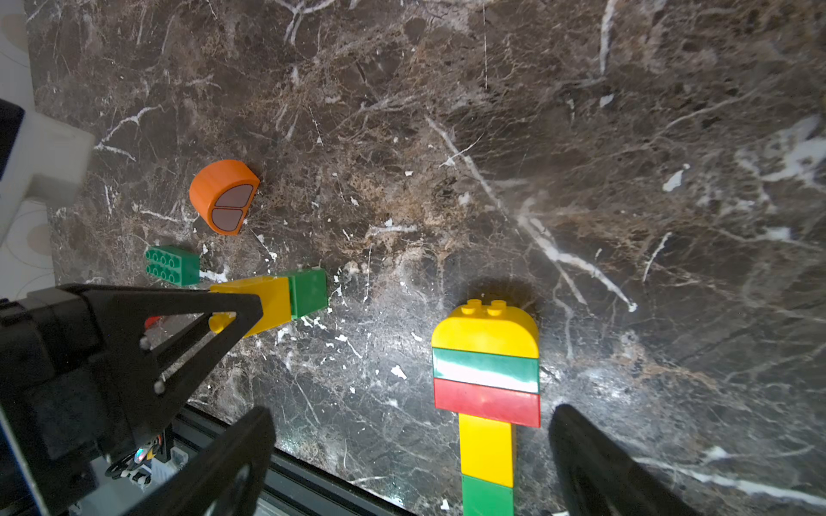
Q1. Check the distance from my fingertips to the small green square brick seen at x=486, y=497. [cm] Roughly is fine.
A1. Approx. 13 cm.

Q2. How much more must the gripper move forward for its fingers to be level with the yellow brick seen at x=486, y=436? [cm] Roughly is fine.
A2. Approx. 5 cm.

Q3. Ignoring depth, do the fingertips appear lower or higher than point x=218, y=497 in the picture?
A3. Higher.

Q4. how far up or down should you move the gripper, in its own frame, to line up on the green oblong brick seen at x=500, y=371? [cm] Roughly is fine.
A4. Down by 4 cm.

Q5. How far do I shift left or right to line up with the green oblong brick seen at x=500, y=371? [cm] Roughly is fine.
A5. Right by 5 cm.

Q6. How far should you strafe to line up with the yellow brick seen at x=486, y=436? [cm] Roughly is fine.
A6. Right by 4 cm.

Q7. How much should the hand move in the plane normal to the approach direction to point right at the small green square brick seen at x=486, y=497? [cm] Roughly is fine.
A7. Right by 5 cm, down by 12 cm.

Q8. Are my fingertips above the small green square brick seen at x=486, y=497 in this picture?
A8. Yes.

